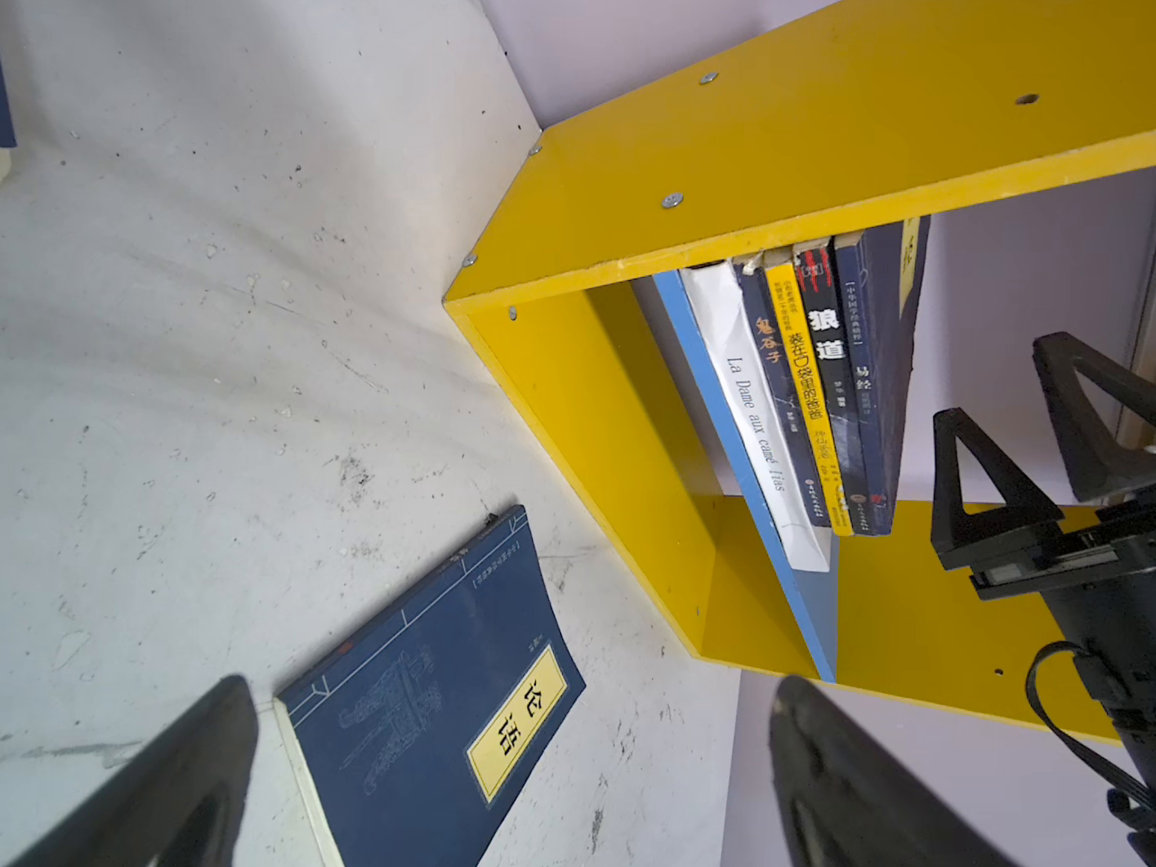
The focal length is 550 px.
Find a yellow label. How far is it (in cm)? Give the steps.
Location: (504, 738)
Edge pixels: (476, 778), (557, 662)
Size in pixels = √((557 − 476)² + (778 − 662)²) = 141 px
Real size ≈ 8.6 cm
Depth = focal length × real size ÷ size in pixels = 550 × 8.6 ÷ 141 = 33.5 cm
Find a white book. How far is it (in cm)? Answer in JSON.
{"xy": [711, 285], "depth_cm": 25.6}
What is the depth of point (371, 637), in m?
0.269
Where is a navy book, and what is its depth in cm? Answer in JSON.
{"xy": [417, 724], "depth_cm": 28.1}
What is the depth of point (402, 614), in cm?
28.5
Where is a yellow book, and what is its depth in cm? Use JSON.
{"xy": [776, 261], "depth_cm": 23.4}
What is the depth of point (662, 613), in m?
0.564
